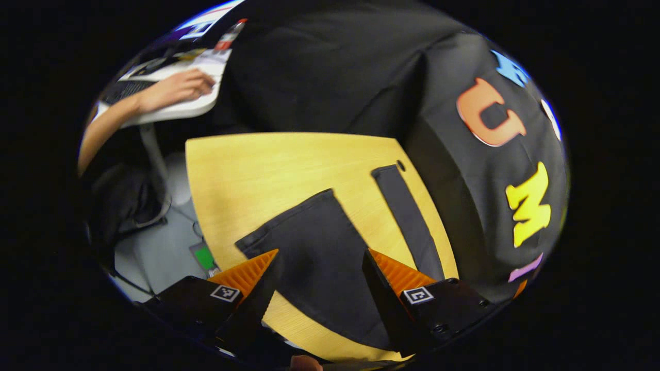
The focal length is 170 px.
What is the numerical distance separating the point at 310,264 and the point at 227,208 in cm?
11.3

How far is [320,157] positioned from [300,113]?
556 millimetres

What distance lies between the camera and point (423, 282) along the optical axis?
7.7cm

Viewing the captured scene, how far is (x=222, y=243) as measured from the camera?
0.124 meters

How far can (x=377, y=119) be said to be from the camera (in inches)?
26.69

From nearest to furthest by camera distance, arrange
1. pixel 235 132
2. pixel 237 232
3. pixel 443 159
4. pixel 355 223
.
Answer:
pixel 237 232 → pixel 355 223 → pixel 443 159 → pixel 235 132

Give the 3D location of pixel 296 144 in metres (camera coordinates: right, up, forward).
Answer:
(-0.048, 0.075, 0.241)

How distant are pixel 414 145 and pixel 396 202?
388mm

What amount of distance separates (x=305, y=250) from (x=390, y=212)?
19.8 centimetres

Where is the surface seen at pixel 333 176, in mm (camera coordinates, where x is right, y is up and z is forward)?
(8, 20, 254)

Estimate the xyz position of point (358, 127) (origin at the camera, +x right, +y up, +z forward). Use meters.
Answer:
(0.144, 0.332, 0.732)

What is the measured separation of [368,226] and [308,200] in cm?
11.3

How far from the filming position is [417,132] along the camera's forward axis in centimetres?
54.6

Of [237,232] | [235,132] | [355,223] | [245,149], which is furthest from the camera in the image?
[235,132]

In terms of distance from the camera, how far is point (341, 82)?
22.06 inches

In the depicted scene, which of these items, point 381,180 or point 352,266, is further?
point 381,180

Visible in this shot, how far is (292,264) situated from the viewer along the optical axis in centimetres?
15.5

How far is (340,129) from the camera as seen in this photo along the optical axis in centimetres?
74.7

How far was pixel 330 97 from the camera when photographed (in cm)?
62.2

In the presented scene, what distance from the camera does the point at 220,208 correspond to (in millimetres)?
138

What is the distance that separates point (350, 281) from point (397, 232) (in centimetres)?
15.7

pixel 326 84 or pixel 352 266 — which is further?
pixel 326 84

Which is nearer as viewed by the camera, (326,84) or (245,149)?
(245,149)
